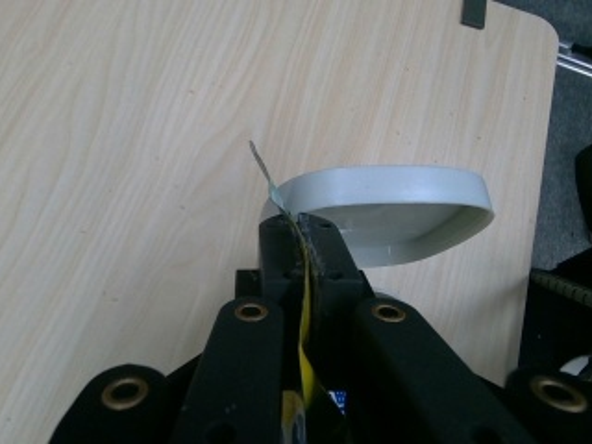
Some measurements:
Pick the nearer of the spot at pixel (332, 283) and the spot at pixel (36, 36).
the spot at pixel (332, 283)
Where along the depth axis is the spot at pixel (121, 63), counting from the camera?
30.5 cm
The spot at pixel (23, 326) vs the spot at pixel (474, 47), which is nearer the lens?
the spot at pixel (23, 326)
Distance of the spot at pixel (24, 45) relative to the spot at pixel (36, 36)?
1.2 cm
